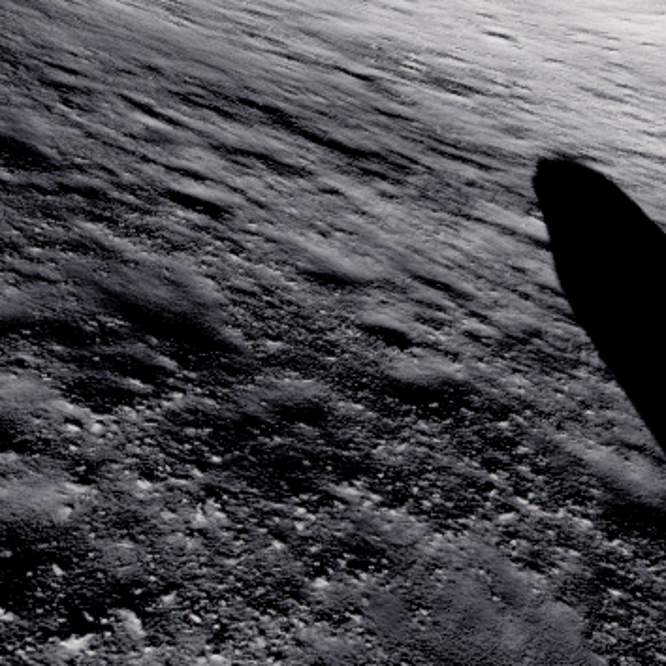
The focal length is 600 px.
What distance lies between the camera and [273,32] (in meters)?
19.3

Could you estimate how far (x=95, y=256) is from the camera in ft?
19.4

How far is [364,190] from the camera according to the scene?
34.6 ft

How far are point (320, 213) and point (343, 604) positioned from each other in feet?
21.4

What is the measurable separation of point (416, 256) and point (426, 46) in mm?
17617

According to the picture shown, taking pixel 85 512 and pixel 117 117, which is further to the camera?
pixel 117 117

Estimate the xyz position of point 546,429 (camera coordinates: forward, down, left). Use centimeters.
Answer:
(593, 96, -211)

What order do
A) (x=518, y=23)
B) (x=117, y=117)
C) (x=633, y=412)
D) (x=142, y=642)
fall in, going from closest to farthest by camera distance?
(x=142, y=642), (x=633, y=412), (x=117, y=117), (x=518, y=23)

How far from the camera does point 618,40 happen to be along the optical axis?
29190 millimetres

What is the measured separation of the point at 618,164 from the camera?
58.2 feet

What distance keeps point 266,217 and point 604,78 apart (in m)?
22.4

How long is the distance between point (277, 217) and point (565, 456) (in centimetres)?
489

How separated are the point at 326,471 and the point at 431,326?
10.5 feet

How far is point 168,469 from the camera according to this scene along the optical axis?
3.90 meters

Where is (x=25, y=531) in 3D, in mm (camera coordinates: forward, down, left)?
(3186, 1051, 1625)

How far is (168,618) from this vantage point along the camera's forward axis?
303 cm

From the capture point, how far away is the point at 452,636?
3491mm

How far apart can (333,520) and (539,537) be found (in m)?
1.67

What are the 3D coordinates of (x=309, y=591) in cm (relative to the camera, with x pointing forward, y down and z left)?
(344, 148, 13)

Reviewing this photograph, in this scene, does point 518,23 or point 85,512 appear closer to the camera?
point 85,512

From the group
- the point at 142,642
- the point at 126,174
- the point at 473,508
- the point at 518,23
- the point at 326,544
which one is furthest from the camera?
the point at 518,23

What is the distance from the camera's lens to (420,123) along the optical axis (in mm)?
15817

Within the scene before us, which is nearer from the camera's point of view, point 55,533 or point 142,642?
point 142,642
